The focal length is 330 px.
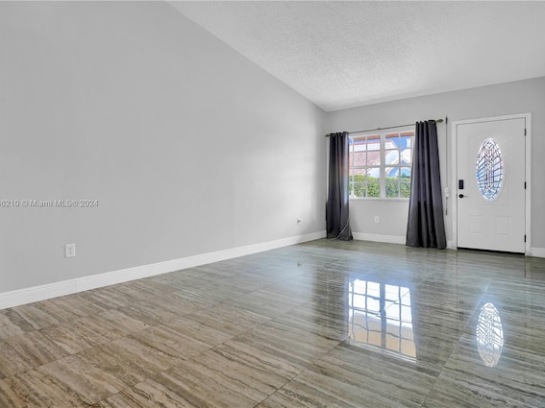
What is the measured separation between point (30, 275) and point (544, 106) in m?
6.49

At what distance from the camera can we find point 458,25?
3.68 metres

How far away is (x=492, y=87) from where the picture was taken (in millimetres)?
4957

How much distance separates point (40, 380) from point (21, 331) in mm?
794

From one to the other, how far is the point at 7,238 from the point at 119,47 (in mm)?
2111

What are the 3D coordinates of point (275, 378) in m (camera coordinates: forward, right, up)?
(1.60, 0.02, -0.85)

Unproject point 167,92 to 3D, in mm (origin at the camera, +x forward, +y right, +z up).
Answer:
(3859, -1216, 1298)

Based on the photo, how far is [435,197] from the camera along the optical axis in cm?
540

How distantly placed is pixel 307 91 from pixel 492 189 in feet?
11.3

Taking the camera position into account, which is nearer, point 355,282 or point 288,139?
point 355,282

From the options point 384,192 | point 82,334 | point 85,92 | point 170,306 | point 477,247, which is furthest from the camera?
point 384,192

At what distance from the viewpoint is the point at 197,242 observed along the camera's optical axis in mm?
4208

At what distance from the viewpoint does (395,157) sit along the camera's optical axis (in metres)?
6.02

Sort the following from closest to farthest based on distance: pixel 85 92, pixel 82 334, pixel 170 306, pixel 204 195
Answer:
pixel 82 334 → pixel 170 306 → pixel 85 92 → pixel 204 195

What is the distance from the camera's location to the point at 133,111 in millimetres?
3543

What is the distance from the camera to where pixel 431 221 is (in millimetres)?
5430

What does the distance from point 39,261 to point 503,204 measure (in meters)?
5.89

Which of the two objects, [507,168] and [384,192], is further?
[384,192]

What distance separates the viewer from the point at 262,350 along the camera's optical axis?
1.89 metres

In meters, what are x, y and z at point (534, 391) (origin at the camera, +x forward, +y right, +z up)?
(1.45, 1.19, -0.85)

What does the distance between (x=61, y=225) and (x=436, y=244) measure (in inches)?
206

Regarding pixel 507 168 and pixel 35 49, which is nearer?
pixel 35 49

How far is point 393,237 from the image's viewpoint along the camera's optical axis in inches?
236
